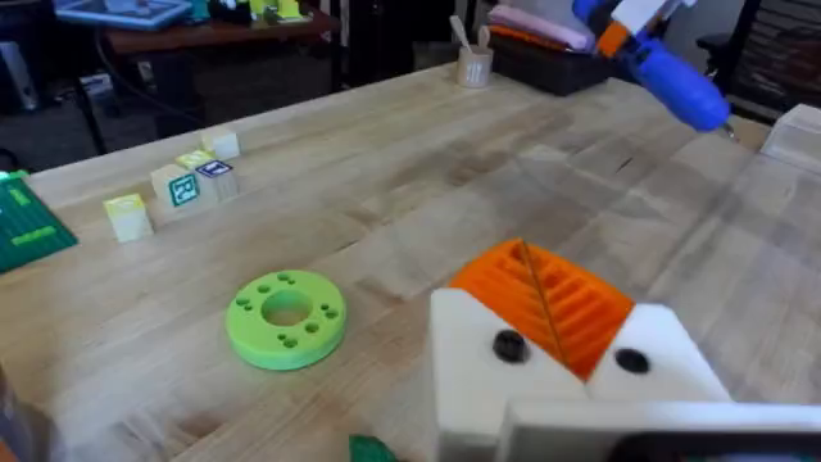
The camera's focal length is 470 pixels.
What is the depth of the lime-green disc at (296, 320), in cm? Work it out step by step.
Actual size ~ 8.9 cm
Edge pixels: (226, 320), (345, 320)
Size in pixels = 345 - 226 = 119 px
Depth = focal length * actual size / size in pixels = 470 * 8.9 / 119 = 35.2 cm
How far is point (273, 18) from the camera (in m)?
1.49
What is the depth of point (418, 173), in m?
0.58
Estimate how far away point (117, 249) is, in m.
0.43
